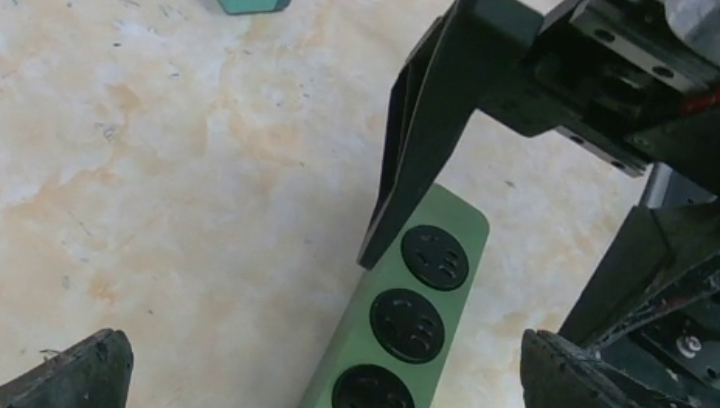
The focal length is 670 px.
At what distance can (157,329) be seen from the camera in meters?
0.28

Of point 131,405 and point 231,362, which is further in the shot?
point 231,362

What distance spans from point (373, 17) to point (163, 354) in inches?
11.76

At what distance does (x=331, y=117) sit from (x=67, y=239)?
174 millimetres

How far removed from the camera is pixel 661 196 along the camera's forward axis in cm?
50.3

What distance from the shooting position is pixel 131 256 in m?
0.29

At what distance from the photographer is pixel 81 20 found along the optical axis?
1.187ft

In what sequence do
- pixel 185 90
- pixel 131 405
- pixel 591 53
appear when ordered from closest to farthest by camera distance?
pixel 591 53, pixel 131 405, pixel 185 90

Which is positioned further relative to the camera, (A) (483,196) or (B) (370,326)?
(A) (483,196)

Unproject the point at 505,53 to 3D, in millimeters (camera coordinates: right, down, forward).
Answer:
(39, -41, 189)

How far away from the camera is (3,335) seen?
0.25m

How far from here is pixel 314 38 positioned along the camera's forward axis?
0.44 metres

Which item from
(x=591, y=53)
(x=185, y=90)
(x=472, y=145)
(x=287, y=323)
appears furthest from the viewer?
(x=472, y=145)

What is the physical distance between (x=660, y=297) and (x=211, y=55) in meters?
0.27

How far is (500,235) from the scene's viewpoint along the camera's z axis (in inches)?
15.92

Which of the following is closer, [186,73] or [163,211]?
[163,211]

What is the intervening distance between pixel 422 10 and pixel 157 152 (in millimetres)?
263

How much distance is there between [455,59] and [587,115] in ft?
0.22

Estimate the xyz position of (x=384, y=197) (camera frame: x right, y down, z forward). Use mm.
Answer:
(9, -2, 265)

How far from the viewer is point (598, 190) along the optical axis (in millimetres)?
476

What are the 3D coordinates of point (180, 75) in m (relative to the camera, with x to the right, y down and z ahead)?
(-0.099, -0.070, 0.369)

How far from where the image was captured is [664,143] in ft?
0.72

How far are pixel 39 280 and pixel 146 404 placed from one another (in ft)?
0.23
